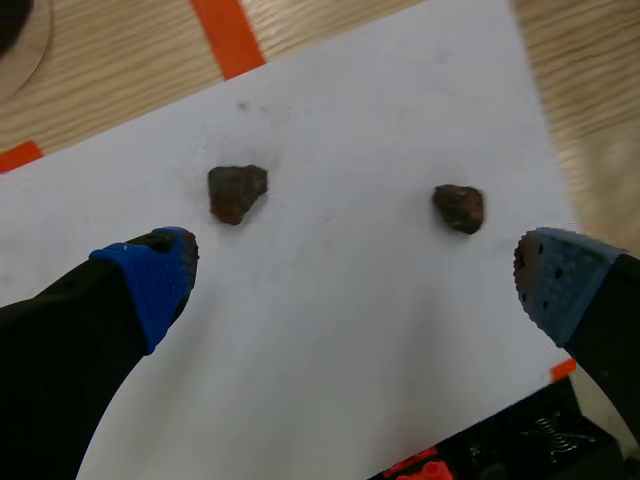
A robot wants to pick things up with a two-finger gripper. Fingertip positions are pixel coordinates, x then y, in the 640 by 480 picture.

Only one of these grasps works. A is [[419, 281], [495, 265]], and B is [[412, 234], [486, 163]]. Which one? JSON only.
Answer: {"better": "B", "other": "misses"}

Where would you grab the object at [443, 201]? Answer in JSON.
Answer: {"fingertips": [[411, 218], [489, 202]]}

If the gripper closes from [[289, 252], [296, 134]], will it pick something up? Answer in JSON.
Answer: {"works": false, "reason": "misses"}

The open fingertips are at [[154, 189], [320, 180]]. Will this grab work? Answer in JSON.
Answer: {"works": true}

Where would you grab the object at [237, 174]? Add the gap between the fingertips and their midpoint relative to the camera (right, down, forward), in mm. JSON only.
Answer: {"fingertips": [[154, 200], [322, 188]], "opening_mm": 72, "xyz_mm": [-36, -23, 172]}

